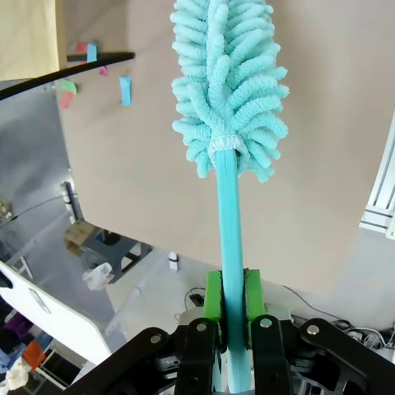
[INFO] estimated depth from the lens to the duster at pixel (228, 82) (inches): 5
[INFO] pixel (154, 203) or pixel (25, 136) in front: pixel (154, 203)
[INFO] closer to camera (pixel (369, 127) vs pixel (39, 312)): pixel (369, 127)
